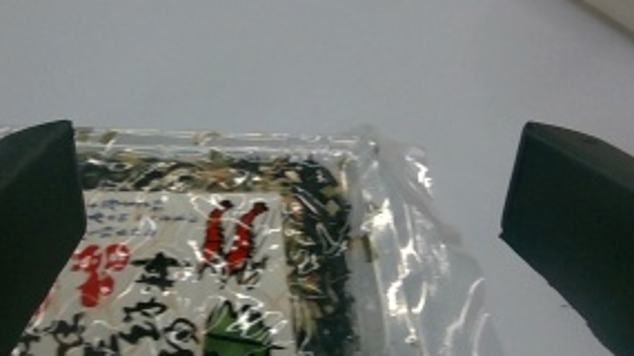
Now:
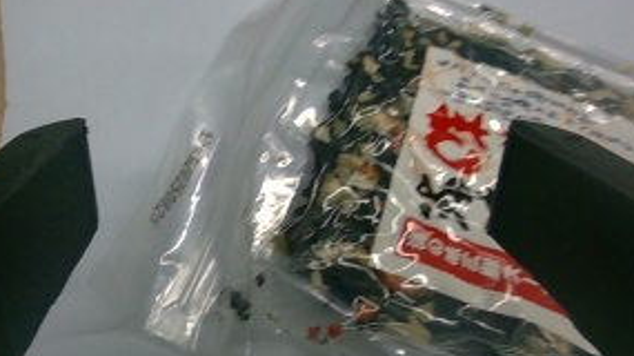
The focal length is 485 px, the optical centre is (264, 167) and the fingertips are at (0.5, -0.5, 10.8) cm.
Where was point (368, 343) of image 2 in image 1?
out of view
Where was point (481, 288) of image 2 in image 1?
out of view
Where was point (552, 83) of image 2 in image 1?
[131, 182]
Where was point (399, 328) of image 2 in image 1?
out of view
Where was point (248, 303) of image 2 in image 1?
out of view
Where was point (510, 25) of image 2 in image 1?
[93, 138]
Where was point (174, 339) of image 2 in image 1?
out of view
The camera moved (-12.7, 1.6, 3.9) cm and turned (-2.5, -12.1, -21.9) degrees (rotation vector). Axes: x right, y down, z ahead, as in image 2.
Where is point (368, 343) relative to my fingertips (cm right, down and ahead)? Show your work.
In image 1: out of view, so can't triangulate
Estimated depth ≈ 12.9 cm
Right of the camera = (x − centre x) × depth ÷ focal length = (368 − 264) × 12.9 ÷ 485 = 2.8 cm
Down from the camera = (y − centre y) × depth ÷ focal length = (343 − 167) × 12.9 ÷ 485 = 4.7 cm
Offset = (right, down, depth) − fingertips = (2.8, 4.7, 12.9) − (0.5, -0.5, 10.8) = (2.3, 5.2, 2.1) cm
Is that point where the fingertips would close? no
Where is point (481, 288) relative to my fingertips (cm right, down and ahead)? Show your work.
In image 1: out of view, so can't triangulate
Estimated depth ≈ 13.9 cm
Right of the camera = (x − centre x) × depth ÷ focal length = (481 − 264) × 13.9 ÷ 485 = 6.2 cm
Down from the camera = (y − centre y) × depth ÷ focal length = (288 − 167) × 13.9 ÷ 485 = 3.5 cm
Offset = (right, down, depth) − fingertips = (6.2, 3.5, 13.9) − (0.5, -0.5, 10.8) = (5.7, 4.0, 3.1) cm
Is that point where the fingertips would close? no
